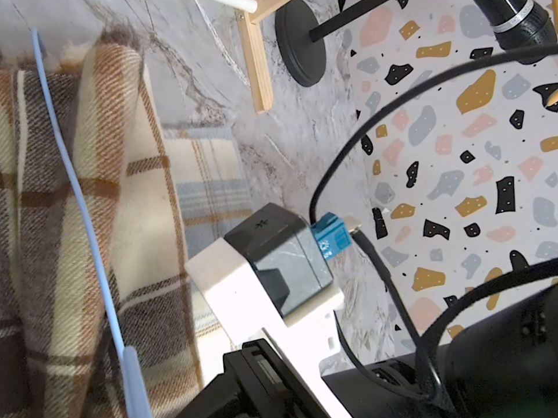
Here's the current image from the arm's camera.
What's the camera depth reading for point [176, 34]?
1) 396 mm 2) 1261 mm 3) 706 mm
1
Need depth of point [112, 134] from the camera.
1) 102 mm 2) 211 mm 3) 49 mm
2
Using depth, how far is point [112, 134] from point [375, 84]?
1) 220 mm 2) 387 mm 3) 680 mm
3
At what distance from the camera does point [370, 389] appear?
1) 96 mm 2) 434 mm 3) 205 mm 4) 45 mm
3
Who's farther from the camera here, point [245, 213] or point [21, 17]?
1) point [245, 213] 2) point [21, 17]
1
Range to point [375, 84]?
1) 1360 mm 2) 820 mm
2
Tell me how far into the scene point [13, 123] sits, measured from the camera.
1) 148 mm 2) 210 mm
2
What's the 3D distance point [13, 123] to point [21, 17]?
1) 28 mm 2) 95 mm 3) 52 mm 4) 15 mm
2
